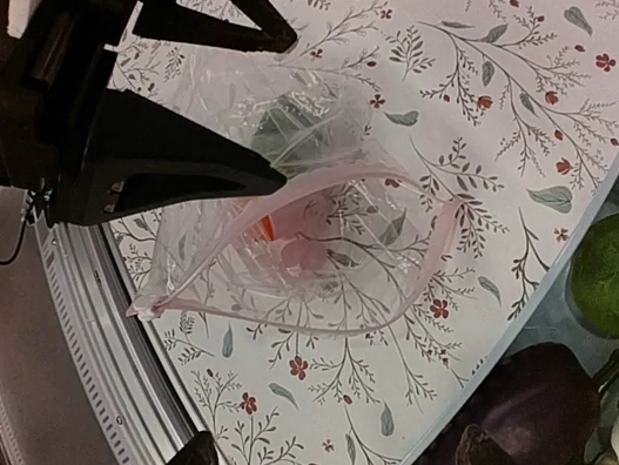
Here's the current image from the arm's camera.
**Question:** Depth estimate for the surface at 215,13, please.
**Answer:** It's about 42.8 cm away.

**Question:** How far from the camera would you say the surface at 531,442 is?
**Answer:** I'd estimate 16.8 cm.

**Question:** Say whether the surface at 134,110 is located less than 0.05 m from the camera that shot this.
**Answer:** Nope

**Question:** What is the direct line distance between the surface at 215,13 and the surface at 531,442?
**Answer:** About 51.2 cm apart.

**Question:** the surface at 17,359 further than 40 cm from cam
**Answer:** Yep

